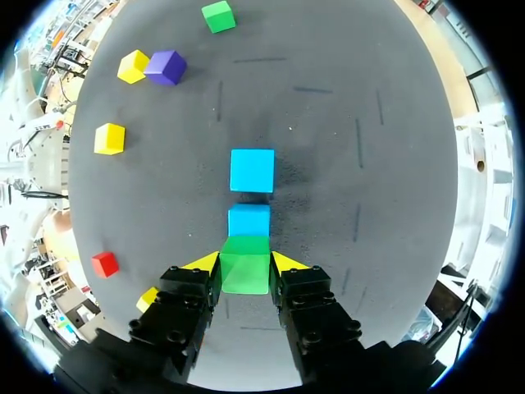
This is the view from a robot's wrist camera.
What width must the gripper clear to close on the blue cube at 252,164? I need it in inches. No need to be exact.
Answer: Just about 1in.
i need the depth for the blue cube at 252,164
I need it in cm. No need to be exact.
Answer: It's roughly 12cm from the lens.
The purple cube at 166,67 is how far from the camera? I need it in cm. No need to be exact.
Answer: 12cm or so.
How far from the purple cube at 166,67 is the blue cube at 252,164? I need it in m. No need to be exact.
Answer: Best guess: 0.13m.
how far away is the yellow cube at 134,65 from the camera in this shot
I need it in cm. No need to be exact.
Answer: Close to 12cm.
